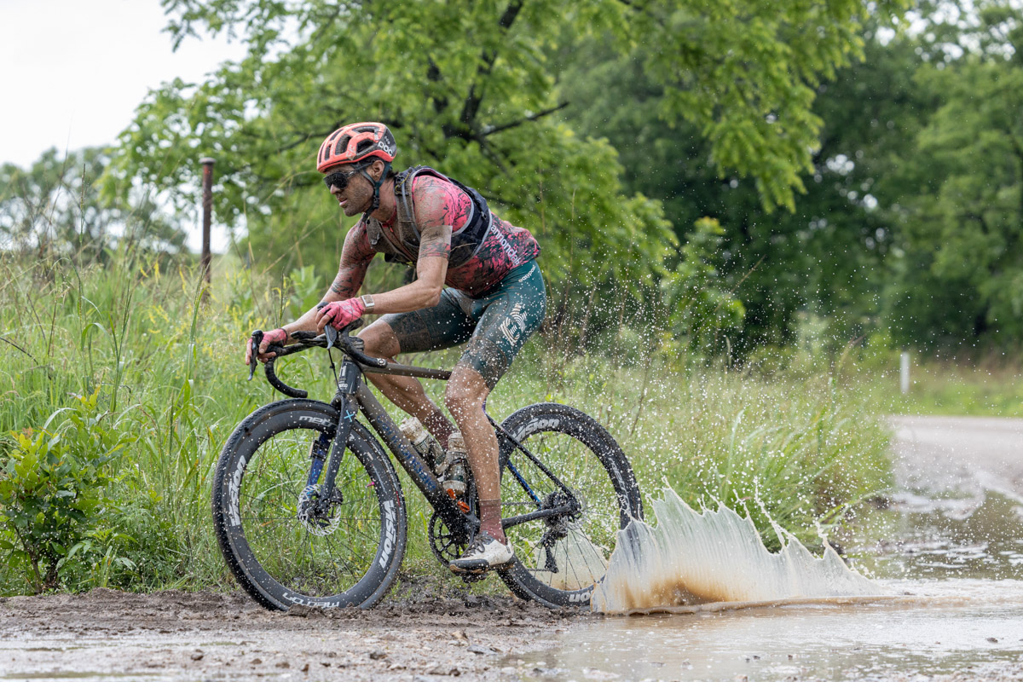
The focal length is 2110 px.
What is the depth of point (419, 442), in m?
9.578
